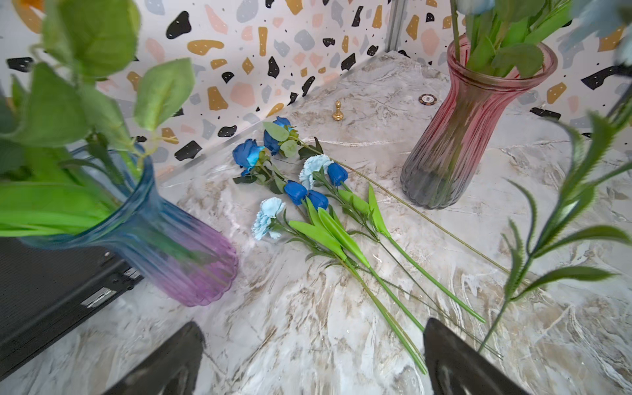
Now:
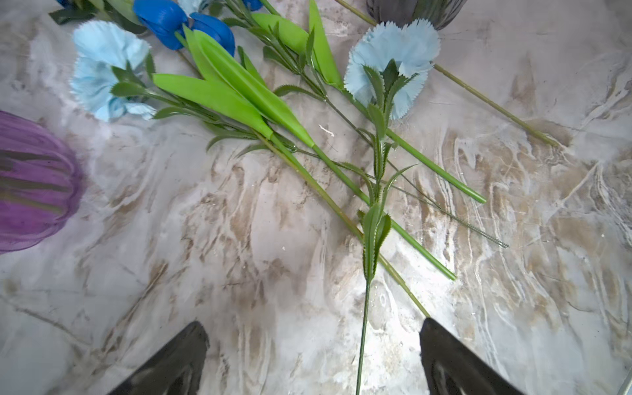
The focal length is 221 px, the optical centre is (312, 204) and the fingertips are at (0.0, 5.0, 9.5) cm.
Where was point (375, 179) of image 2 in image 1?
[408, 294]
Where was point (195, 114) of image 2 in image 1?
[303, 240]
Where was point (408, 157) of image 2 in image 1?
[429, 282]
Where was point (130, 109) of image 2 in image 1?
[271, 234]
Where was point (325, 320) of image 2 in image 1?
[373, 388]
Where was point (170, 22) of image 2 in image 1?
[300, 196]
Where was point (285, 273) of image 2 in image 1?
[348, 348]
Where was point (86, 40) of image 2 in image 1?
[265, 206]
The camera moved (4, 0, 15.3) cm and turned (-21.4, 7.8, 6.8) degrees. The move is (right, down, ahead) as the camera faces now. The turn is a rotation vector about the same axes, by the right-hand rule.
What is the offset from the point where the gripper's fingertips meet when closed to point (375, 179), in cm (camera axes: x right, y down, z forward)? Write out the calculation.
Match in image 1: (408, 294)
Lens distortion: small, but non-square pixels can throw off triangulation
Depth ≈ 19.5 cm
Right of the camera = (x - centre x) * depth / focal length = (375 - 312) * 19.5 / 221 = 5.6 cm
Down from the camera = (y - centre y) * depth / focal length = (179 - 204) * 19.5 / 221 = -2.2 cm
Offset = (right, down, depth) - fingertips = (5.6, -2.2, 19.5) - (0.0, 5.0, 9.5) = (5.6, -7.2, 10.0) cm
Between the fingers? no
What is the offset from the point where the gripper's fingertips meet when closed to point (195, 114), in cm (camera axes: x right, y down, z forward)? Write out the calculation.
Match in image 1: (303, 240)
Lens distortion: small
Corrected for the turn = (303, 240) rotated by (21.4, -7.8, -6.8) degrees = (271, 159)
Shift in x = 271 - 195 = 76 px
Pixels from centre = 271 - 312 = -41 px
Depth = (focal length * move right - pixels from centre * move ahead) / shift = (221 * 4 - (-41) * 15.3) / 76 = (884 - (-627.3)) / 76 = 1511.3 / 76 = 19.9 cm
Right of the camera ≈ -10.6 cm
Down from the camera ≈ -7.7 cm
Offset = (right, down, depth) - fingertips = (-10.6, -7.7, 19.9) - (0.0, 5.0, 9.5) = (-10.6, -12.7, 10.4) cm
Between the fingers? no
